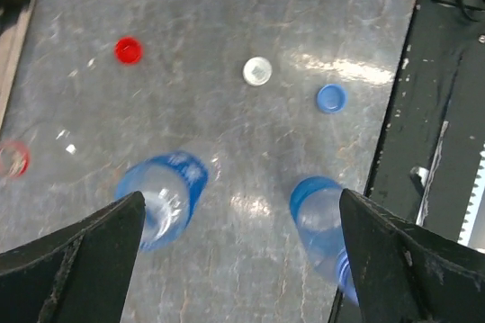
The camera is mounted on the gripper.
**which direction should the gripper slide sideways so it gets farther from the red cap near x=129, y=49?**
right

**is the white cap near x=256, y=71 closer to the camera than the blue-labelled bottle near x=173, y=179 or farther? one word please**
farther

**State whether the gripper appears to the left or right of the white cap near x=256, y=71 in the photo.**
left

